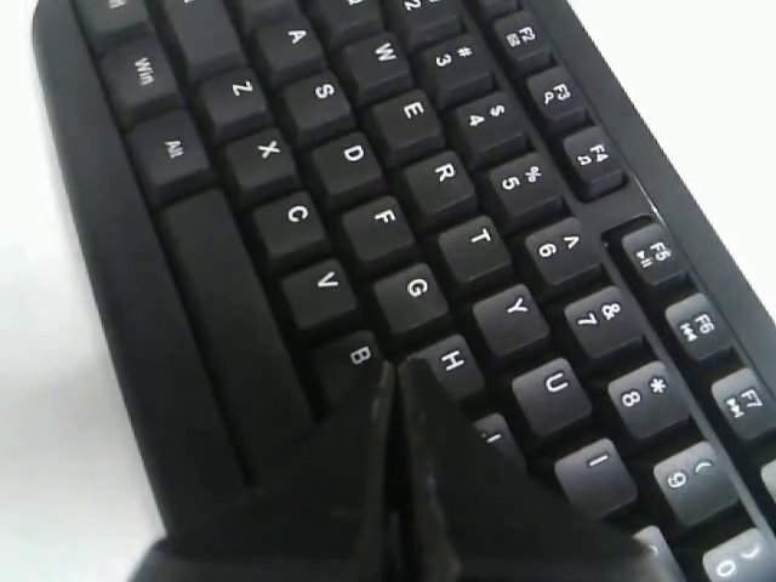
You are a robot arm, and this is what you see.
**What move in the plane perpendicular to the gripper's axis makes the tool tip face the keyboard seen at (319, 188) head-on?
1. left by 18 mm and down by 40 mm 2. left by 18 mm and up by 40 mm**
2.

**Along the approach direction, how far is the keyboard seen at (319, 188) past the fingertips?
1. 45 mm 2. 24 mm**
1.

